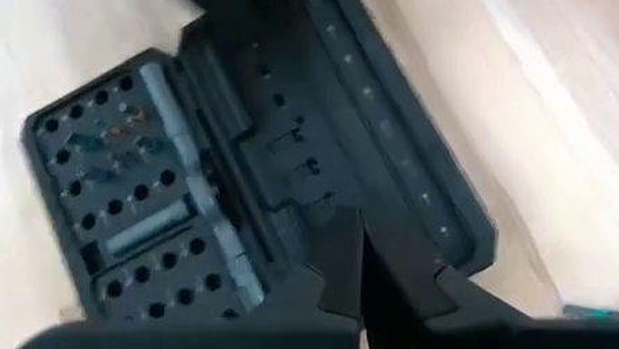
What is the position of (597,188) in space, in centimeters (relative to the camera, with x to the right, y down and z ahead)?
(12.9, 0.6, 19.5)

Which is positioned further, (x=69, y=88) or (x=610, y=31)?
(x=69, y=88)

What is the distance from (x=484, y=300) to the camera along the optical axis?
0.064 meters

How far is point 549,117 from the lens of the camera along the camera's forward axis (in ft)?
0.662

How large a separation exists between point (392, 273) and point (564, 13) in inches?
7.62

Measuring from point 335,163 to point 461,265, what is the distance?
0.070 metres

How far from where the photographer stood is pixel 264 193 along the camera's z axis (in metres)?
0.213

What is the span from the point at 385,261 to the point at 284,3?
6.84 inches

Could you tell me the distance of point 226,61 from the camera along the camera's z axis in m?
0.221

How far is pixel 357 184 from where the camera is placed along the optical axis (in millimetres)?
203

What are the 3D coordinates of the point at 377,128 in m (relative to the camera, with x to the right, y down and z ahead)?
(0.031, -0.021, 0.201)

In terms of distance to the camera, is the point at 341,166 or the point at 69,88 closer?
the point at 341,166

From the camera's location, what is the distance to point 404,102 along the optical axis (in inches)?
7.84

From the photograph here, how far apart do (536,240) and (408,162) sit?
2.66 inches

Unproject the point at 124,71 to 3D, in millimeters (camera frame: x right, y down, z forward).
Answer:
(-96, -54, 233)

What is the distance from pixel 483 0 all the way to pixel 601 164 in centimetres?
9.5

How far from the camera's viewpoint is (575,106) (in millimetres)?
200

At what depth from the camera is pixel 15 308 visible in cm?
24.1

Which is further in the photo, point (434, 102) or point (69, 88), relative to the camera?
point (69, 88)

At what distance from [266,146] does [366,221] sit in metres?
0.128

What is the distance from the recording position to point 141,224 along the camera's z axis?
0.218 m
